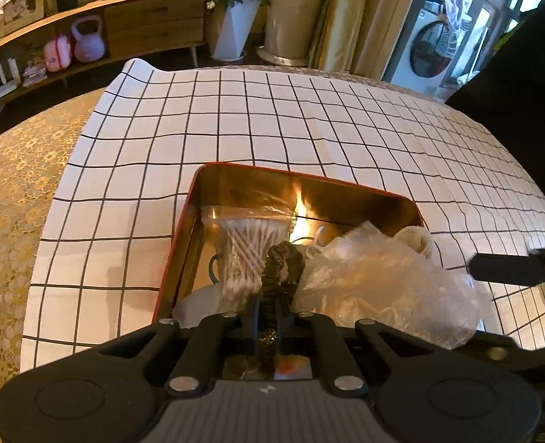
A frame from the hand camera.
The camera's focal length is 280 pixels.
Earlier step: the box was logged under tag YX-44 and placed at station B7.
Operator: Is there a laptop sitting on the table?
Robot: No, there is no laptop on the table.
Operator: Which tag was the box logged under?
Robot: YX-44
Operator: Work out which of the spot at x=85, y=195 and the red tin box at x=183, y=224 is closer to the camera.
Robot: The red tin box at x=183, y=224.
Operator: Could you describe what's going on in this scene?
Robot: A black gripper is positioned over an open reddish-brown box on a table with a white and black grid-patterned cover. Inside the box are clear plastic bags, one holding thin white sticks, along with a dark crumpled item. Behind the table there is a speckled floor, some wooden furniture and a white front-loading appliance.
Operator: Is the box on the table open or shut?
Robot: The box is open, with its contents showing.
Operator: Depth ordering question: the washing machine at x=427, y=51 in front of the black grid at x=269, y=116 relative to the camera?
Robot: No.
